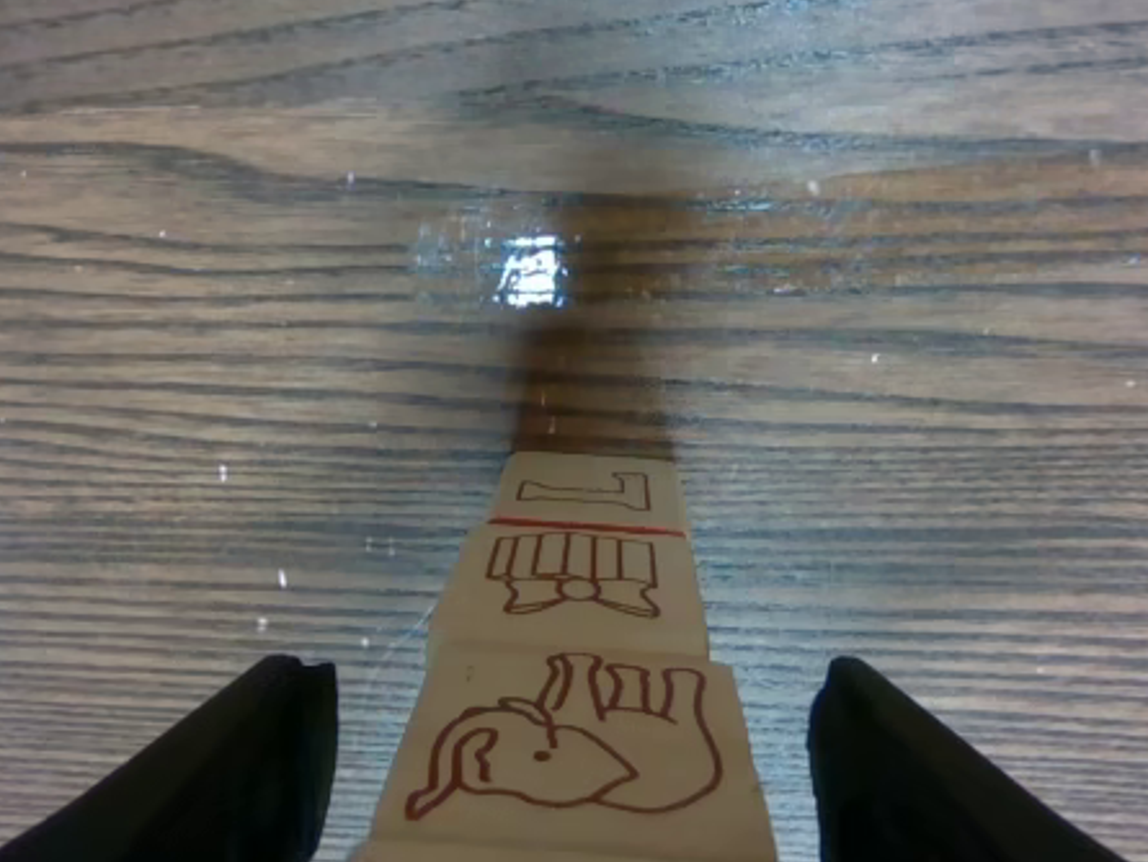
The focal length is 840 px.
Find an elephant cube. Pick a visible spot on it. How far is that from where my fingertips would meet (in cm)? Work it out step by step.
Where the fingertips would meet: at (535, 706), depth ≈ 9.5 cm
Elephant cube: at (574, 752), depth ≈ 6.9 cm
Forward = object depth - fingertip depth = 6.9 - 9.5 = -2.6 cm
Right of the fingertips ≈ 0.3 cm
Down from the fingertips ≈ -0.5 cm
Distance = √(forward² + right² + down²) = √((-2.6)² + 0.3² + (-0.5)²) = 2.7 cm
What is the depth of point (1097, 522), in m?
0.14
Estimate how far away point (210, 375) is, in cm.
14.9
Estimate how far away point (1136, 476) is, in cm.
13.9
